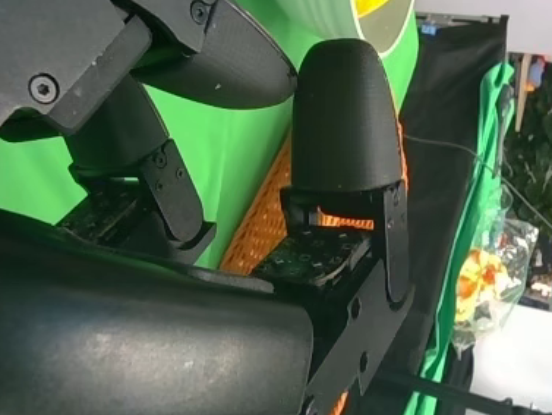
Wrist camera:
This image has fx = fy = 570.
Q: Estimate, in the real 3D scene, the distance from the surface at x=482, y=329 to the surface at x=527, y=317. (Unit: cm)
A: about 102.9 cm
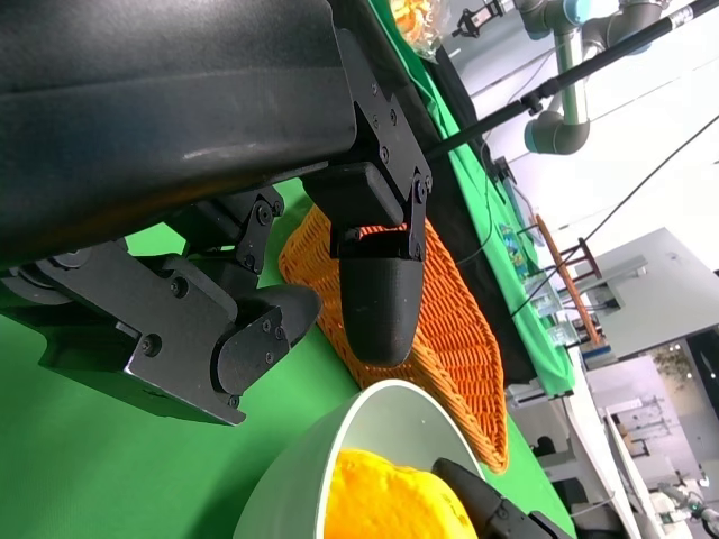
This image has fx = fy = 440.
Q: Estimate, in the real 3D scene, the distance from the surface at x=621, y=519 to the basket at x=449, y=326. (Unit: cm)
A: about 119.6 cm
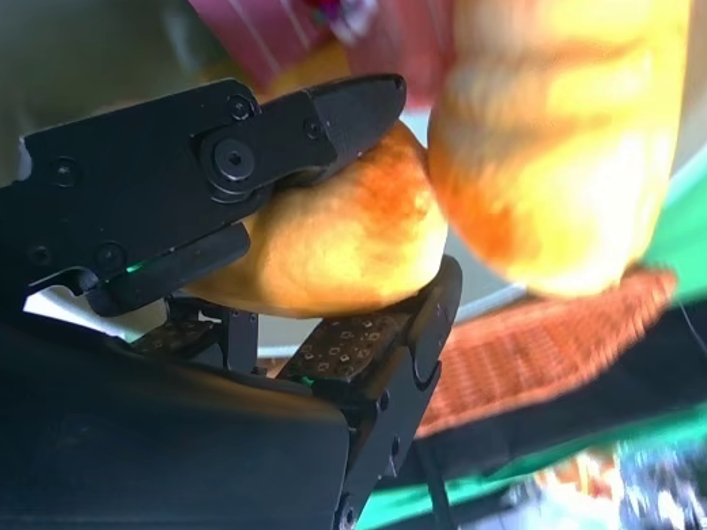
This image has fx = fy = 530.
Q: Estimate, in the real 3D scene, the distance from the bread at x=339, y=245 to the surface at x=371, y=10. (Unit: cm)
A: about 6.6 cm
